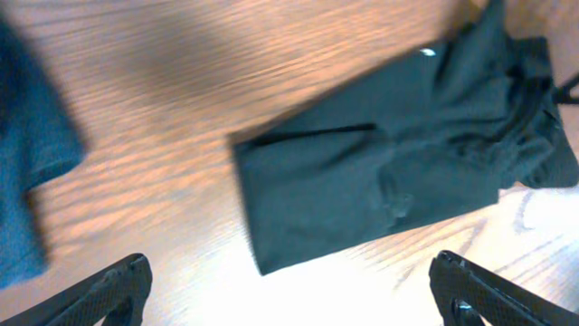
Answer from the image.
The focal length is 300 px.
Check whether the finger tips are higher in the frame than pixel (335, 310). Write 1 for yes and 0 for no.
1

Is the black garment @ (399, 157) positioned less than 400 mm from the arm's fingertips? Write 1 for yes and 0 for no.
1

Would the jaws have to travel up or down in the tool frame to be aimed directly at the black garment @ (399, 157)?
down

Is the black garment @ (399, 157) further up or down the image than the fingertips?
up

